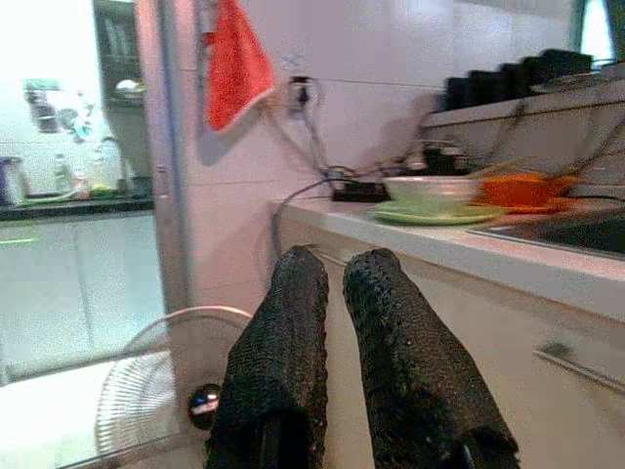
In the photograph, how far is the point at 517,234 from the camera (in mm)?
517

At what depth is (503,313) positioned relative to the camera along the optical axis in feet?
1.40

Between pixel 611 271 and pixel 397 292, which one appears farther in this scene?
pixel 611 271

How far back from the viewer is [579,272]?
0.35 meters

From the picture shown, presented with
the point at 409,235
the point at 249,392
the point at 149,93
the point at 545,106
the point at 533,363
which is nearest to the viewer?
the point at 249,392

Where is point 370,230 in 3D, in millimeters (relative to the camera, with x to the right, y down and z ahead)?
(94, 0, 652)

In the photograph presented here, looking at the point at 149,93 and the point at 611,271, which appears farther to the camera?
the point at 149,93

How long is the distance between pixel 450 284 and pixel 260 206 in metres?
0.68

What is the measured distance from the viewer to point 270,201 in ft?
3.57

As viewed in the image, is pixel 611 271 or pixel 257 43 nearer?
pixel 611 271

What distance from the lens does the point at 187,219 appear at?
1022 mm

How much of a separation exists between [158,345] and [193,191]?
0.39 metres

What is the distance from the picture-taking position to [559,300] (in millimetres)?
363

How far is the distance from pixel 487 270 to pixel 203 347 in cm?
76.4

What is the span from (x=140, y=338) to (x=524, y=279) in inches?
32.90

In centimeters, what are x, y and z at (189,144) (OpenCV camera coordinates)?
(-30.9, -21.4, 98.4)

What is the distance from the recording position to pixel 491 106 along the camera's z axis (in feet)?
3.29

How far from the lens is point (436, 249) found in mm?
510

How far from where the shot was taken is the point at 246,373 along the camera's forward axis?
62 mm

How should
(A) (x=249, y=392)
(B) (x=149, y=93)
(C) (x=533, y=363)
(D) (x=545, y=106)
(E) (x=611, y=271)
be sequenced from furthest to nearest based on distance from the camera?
(B) (x=149, y=93) → (D) (x=545, y=106) → (C) (x=533, y=363) → (E) (x=611, y=271) → (A) (x=249, y=392)

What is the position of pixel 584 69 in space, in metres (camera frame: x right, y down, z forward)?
(0.656, -0.387, 0.952)

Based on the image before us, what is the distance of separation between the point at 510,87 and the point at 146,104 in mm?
958

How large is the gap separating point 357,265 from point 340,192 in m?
0.92
